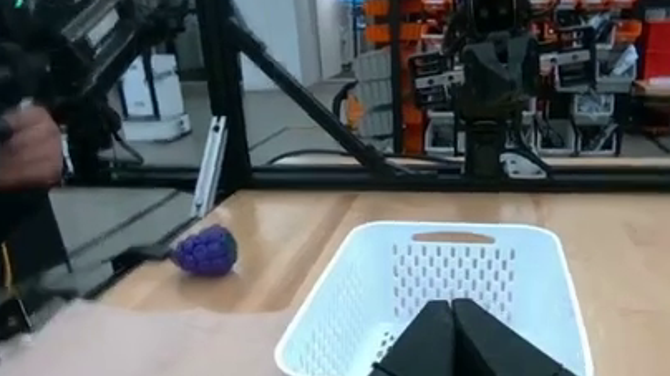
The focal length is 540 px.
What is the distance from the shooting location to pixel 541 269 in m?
0.385

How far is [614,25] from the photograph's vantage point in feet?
8.155

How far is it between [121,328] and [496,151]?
0.529 metres

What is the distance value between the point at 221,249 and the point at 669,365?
0.435 metres

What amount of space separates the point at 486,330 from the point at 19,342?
1.620 feet

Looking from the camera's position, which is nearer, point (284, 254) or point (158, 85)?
point (284, 254)

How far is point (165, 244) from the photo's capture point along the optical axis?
0.688m

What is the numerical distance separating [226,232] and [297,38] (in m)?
5.072

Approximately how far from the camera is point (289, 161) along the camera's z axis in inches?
39.02

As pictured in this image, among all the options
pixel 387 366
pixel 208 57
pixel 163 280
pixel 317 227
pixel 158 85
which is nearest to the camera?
pixel 387 366

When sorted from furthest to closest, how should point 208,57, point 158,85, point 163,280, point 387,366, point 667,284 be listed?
1. point 158,85
2. point 208,57
3. point 163,280
4. point 667,284
5. point 387,366

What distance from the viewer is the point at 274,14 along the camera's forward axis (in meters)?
5.424

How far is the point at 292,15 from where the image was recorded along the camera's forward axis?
5.416 metres

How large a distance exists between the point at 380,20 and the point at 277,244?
2.939 m

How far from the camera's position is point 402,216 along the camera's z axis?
72.7cm

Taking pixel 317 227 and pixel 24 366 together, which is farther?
pixel 317 227

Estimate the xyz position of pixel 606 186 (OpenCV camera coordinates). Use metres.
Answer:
(0.401, -0.003, 0.749)

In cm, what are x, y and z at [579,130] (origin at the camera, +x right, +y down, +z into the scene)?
(127.5, -30.4, 267.3)

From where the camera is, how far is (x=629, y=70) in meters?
2.455

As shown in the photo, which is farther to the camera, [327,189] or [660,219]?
[327,189]

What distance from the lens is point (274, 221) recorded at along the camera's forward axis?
2.457ft

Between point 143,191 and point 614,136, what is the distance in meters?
2.435

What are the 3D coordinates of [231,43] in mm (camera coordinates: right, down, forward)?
(-151, -214, 838)
